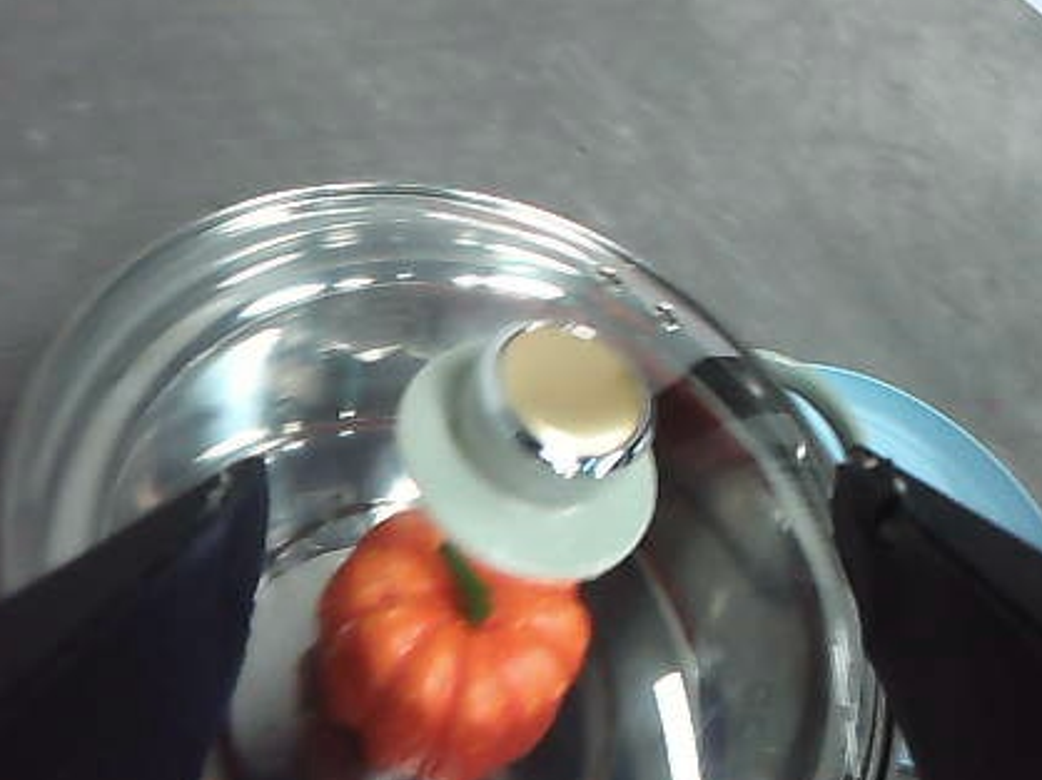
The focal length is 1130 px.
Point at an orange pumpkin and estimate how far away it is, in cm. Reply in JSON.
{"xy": [449, 659], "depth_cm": 31.9}
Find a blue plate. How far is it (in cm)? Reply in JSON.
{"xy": [893, 422], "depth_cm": 58.1}
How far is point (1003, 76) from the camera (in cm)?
95.0
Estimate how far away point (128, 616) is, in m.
0.096
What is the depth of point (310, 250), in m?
0.366
